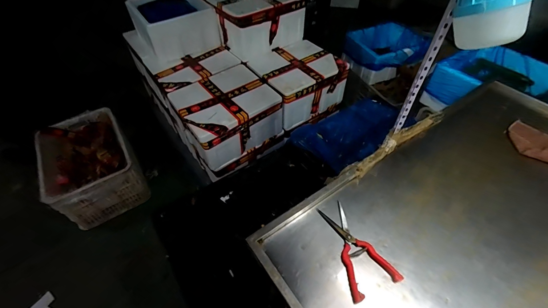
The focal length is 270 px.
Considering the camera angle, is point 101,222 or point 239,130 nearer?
point 239,130

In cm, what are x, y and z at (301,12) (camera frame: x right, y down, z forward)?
(15.5, -81.2, 155.6)

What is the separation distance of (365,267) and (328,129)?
764 mm

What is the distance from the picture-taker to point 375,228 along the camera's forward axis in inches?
25.85

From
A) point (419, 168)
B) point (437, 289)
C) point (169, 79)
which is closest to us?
point (437, 289)

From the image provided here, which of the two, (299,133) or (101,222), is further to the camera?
(101,222)

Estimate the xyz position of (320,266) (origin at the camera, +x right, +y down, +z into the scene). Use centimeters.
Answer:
(10.2, 24.4, 59.3)

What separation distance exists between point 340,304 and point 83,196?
1414mm

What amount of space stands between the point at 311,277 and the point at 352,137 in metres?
0.78

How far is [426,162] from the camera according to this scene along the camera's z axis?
766 millimetres

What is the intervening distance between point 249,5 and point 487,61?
1.21m

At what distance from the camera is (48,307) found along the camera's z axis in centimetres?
126.1

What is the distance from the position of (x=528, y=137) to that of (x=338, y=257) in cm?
70.3

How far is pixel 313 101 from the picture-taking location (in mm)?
1487

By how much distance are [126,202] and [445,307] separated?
1671 mm

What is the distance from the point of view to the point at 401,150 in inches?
31.54

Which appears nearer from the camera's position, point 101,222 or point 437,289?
point 437,289

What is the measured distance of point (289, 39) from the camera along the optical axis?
162.5 centimetres

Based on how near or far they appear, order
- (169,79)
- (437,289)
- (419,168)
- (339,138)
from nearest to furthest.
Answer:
(437,289) < (419,168) < (339,138) < (169,79)

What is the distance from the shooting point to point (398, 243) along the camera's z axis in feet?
2.07

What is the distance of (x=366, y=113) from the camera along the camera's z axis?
125.7cm

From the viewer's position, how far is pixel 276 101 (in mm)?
1308

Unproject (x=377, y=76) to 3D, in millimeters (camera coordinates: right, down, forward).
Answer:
(699, -527, 1840)
